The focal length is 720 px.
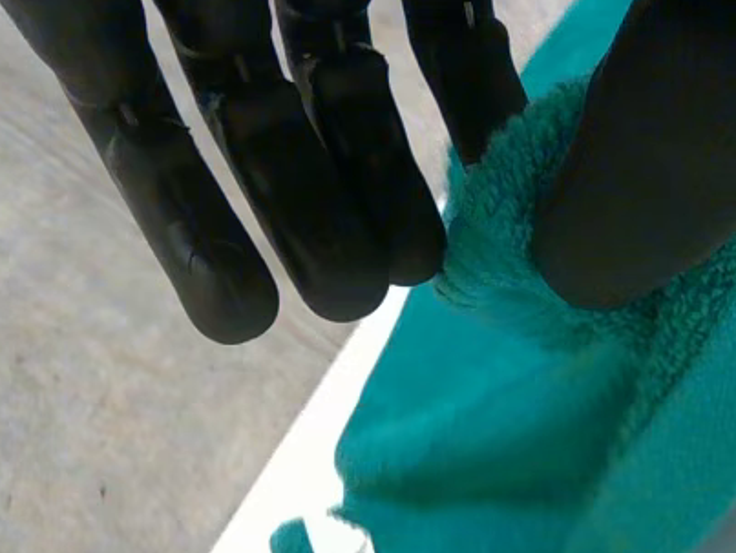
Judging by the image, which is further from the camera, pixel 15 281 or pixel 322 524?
pixel 15 281

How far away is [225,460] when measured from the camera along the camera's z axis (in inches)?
24.19

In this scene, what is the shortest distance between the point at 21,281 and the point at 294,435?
251 mm

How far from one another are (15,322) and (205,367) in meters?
0.15

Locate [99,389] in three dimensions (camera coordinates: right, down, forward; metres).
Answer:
(-0.217, 0.093, 0.591)

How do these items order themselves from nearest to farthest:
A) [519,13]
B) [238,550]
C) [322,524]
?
[322,524] < [238,550] < [519,13]

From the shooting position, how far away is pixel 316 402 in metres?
0.61

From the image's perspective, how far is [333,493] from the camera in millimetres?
417

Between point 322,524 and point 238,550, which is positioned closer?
point 322,524

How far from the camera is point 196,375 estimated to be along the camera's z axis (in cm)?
62.2

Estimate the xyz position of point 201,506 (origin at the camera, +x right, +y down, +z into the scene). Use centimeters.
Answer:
(-13.9, 19.3, 59.9)

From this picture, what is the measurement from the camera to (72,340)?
1.944 feet

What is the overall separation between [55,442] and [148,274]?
0.15 metres

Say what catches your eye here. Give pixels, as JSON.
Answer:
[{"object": "green towel", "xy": [599, 460]}]

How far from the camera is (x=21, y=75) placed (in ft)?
2.05

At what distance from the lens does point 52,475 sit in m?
0.56

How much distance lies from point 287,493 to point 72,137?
0.35 metres

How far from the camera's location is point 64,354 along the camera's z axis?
58.8 cm
